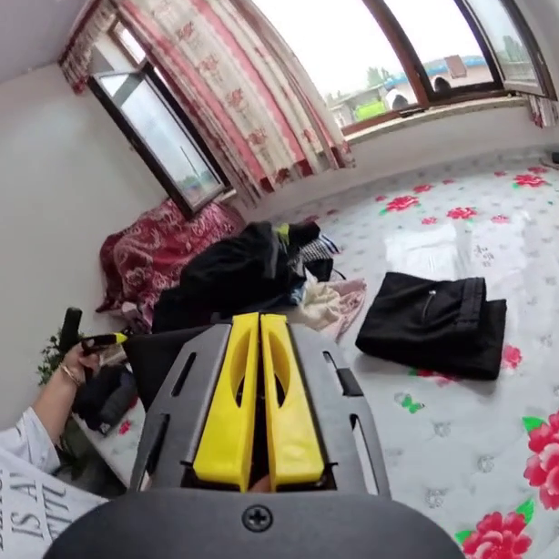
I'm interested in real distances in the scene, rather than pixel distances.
Query: Please give distance of the spot at pixel (366, 262) from the spot at pixel (44, 225). Reply in plain English.
Result: Looks like 2.45 m.
Query: between the spot at pixel (357, 169) and the spot at pixel (177, 175) which is further from camera
Reply in plain English.
Result: The spot at pixel (177, 175) is deeper.
Query: Can you tell how far the spot at pixel (139, 111) is from the camera? Reply in plain English.
Result: It's 2.06 m away.
Query: Camera-to-spot at pixel (44, 225) range? Reply in plain English.
Result: Close to 1.57 m.
Query: So how far is the spot at pixel (357, 169) from the spot at pixel (145, 199)? Reply in plain English.
Result: Around 2.09 m, point to point.
